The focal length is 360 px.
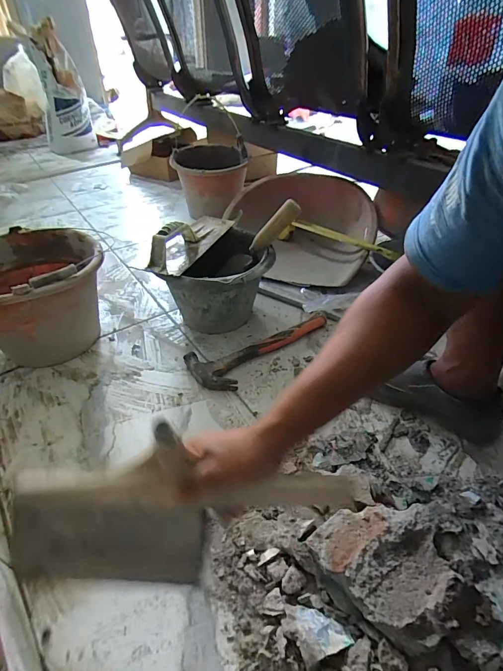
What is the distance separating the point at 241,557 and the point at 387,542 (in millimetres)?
179

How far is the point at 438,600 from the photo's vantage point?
0.392 metres

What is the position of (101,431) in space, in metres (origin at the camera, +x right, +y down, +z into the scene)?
(-0.255, 0.163, 0.612)

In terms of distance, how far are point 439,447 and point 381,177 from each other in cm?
70.0

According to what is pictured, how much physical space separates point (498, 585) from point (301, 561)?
9.65 inches

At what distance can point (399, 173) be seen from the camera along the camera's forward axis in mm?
920

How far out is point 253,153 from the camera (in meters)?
1.561

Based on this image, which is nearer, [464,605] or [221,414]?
[464,605]

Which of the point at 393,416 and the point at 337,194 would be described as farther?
the point at 337,194

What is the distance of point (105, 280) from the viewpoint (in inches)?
39.98

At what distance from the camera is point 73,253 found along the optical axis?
812 mm

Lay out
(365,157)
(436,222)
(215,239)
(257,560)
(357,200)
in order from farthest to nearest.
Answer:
(357,200) → (365,157) → (215,239) → (257,560) → (436,222)

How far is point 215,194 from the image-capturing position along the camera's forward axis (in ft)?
4.112

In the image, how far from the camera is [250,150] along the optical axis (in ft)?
5.101

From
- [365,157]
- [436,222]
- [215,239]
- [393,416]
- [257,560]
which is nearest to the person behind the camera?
[436,222]

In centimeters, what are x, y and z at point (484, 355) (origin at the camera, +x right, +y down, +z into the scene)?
(35.5, 3.0, 54.9)

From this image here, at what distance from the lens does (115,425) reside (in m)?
0.621

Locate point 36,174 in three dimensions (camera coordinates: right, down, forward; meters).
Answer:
(-1.151, -0.864, 1.925)

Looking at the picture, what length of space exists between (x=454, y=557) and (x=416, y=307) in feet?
1.128

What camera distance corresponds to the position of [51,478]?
1.364ft

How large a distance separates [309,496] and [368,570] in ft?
0.425

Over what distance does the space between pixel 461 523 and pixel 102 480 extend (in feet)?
1.553

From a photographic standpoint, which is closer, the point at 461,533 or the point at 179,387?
the point at 461,533
